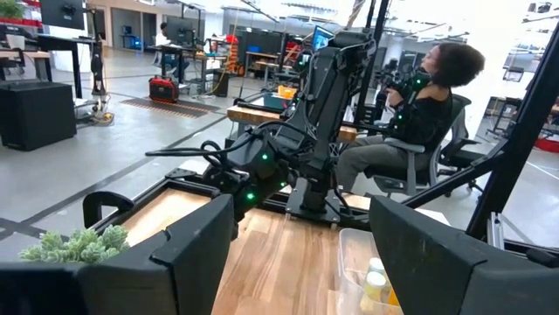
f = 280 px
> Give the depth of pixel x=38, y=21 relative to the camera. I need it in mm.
3365 millimeters or so.
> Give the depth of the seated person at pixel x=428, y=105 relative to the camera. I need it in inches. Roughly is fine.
66 inches.
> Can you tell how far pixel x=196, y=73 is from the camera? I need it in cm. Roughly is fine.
Maybe 538 centimeters.
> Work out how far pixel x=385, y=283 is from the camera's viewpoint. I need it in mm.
About 411 millimeters.
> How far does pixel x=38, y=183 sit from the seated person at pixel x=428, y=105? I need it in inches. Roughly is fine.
Straight line: 111 inches.
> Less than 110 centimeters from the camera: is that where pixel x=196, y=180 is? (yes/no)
Yes
